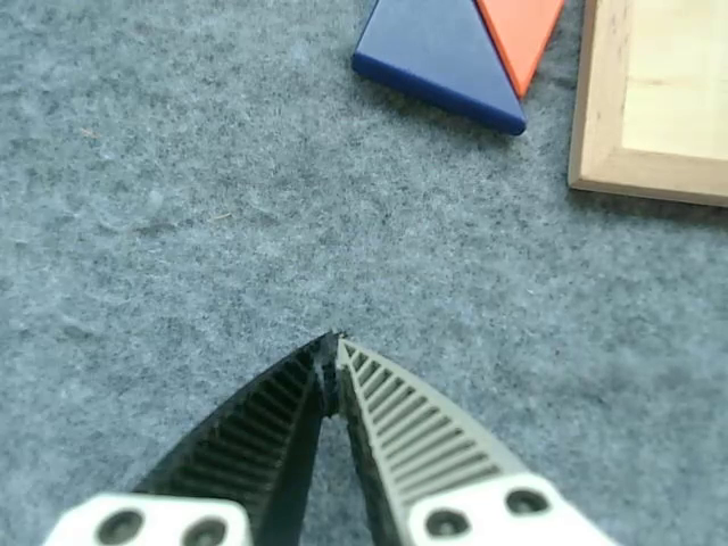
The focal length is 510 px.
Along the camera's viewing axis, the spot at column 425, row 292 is 13.2cm out.
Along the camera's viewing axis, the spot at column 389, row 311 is 13.1cm out.
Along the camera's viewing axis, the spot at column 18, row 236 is 14.0cm out.
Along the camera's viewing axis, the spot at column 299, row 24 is 14.6cm out.
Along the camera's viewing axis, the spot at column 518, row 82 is 13.2cm out.
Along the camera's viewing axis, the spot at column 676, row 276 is 13.1cm out.
